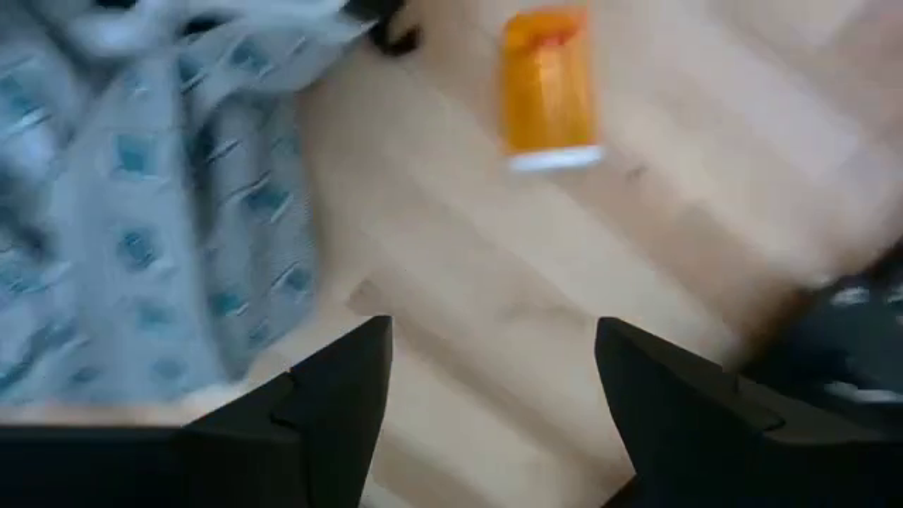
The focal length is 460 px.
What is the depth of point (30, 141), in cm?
14.3
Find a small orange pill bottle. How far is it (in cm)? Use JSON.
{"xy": [553, 138], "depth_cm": 20.4}
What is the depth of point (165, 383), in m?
0.186
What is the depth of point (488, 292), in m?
0.264
